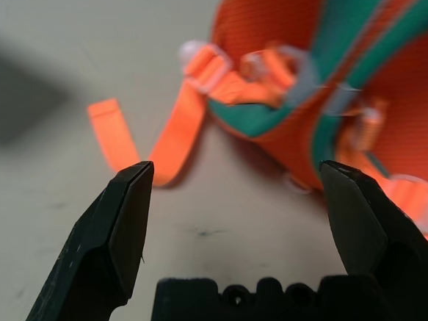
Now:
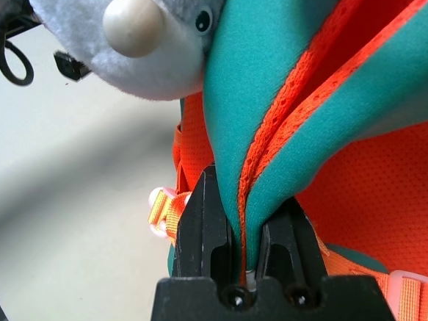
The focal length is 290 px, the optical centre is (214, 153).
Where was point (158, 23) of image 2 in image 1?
out of view
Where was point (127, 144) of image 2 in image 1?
out of view
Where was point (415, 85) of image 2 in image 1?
moved
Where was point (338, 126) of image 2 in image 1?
moved
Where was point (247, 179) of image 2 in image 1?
moved
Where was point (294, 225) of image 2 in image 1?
on the gripper
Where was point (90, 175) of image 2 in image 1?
out of view
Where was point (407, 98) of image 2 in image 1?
moved
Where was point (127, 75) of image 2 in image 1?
out of view
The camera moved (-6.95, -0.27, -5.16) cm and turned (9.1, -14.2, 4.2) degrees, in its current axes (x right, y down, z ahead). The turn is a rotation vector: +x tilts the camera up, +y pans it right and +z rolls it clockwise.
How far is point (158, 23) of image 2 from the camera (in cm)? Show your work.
Same point in image 1: out of view, so can't triangulate
Depth by eye ≈ 8.1 cm
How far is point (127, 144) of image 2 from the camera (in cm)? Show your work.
Same point in image 1: out of view, so can't triangulate
Depth by eye ≈ 35.1 cm
